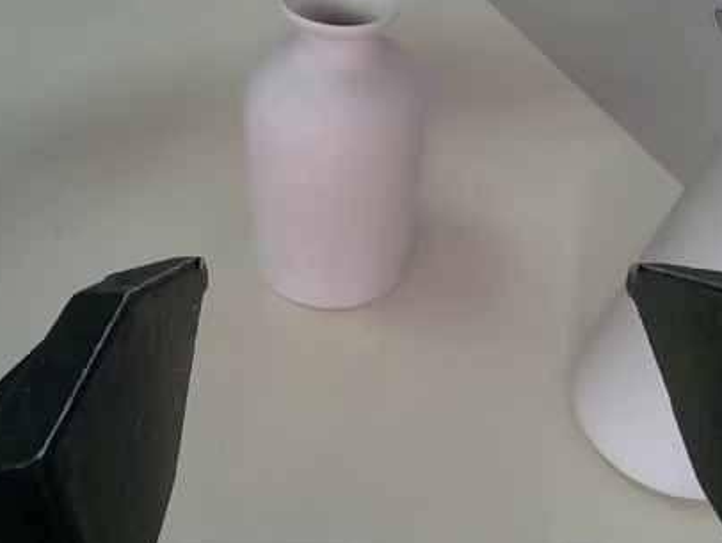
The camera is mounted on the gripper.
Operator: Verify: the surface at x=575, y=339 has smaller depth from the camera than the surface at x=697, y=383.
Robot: No
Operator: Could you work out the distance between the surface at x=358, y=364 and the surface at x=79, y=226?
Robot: 16.4 centimetres
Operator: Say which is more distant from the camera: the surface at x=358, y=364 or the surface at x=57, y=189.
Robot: The surface at x=57, y=189
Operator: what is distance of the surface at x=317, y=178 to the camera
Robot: 27.5 centimetres
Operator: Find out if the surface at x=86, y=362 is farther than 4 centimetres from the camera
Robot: Yes
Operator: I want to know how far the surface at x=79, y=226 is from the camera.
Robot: 36.1 centimetres
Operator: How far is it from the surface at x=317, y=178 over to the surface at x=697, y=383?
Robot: 20.2 centimetres
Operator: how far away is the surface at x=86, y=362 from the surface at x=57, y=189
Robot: 34.5 centimetres
